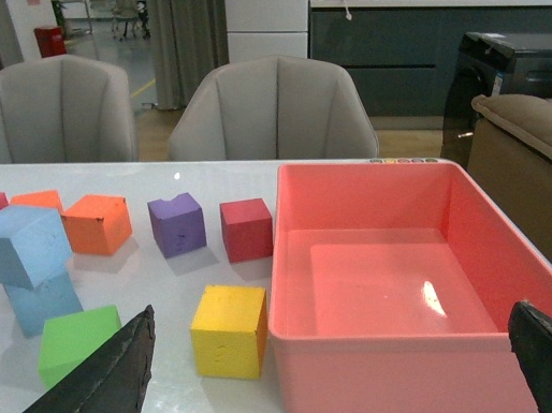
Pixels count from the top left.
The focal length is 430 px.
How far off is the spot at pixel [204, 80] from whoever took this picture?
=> about 103.5 cm
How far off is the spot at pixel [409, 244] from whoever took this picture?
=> about 58.9 cm
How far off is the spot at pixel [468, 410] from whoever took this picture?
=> about 35.1 cm
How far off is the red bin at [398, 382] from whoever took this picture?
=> about 33.0 cm
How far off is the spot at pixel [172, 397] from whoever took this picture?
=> about 38.6 cm
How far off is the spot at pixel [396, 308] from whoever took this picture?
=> about 47.9 cm
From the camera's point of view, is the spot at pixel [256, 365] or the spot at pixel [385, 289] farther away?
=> the spot at pixel [385, 289]
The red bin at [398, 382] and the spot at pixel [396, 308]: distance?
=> about 15.5 cm
